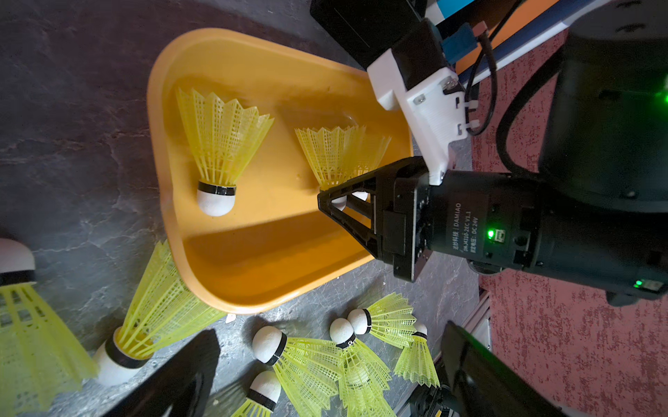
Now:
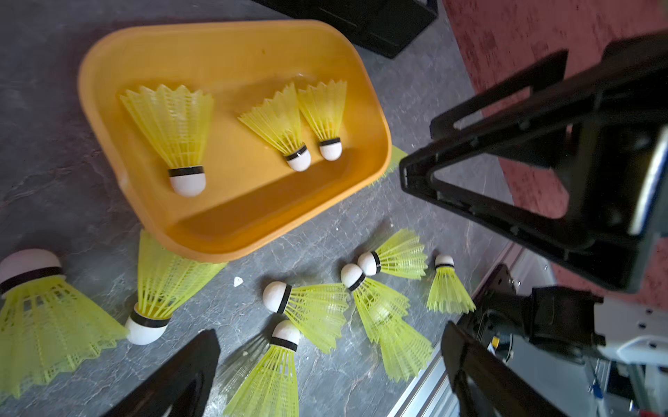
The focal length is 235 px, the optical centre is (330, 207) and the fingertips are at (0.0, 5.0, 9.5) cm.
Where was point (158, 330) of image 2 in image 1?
[132, 371]
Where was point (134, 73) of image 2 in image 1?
[202, 70]
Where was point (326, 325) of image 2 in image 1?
[316, 393]
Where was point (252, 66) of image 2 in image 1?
[311, 96]
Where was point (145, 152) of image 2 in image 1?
[178, 150]
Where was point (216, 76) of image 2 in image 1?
[275, 95]
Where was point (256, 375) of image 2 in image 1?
out of view
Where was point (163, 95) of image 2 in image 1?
[232, 110]
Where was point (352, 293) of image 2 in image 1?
[340, 352]
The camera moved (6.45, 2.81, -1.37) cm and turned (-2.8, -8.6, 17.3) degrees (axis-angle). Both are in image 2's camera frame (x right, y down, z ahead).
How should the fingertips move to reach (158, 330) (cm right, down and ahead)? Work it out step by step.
Match in image 1: (132, 371)
Lens distortion: small
Without the rotation = (132, 371) rotated by (2.8, 8.6, -17.3) degrees = (238, 381)
Parallax in x = 238 - 158 = 80 px
Pixels from centre = 238 - 330 = -92 px
Depth = (focal length * move right - pixels from centre * move ahead) / parallax = (235 * 6.45 - (-92) * (-1.37)) / 80 = (1515.75 - 126.04) / 80 = 1389.71 / 80 = 17.4 cm
Right of the camera ~ -12.8 cm
Down from the camera ~ 8.6 cm
Offset = (right, down, depth) - fingertips = (-12.8, 8.6, 17.4) - (0.0, 5.0, 9.5) = (-12.8, 3.6, 7.9) cm
If I closed now, would that point be between the fingertips? no
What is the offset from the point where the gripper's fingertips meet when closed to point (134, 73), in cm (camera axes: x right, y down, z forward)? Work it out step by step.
Match in image 1: (202, 70)
Lens distortion: small
Without the rotation = (202, 70) rotated by (2.8, 8.6, -17.3) degrees = (208, 103)
Parallax in x = 208 - 134 = 74 px
Pixels from centre = 208 - 330 = -122 px
Depth = (focal length * move right - pixels from centre * move ahead) / parallax = (235 * 6.45 - (-122) * (-1.37)) / 74 = (1515.75 - 167.14) / 74 = 1348.61 / 74 = 18.2 cm
Right of the camera ~ -15.2 cm
Down from the camera ~ -9.8 cm
Offset = (right, down, depth) - fingertips = (-15.2, -9.8, 18.2) - (0.0, 5.0, 9.5) = (-15.2, -14.8, 8.7) cm
If I closed now, would that point be between the fingertips? no
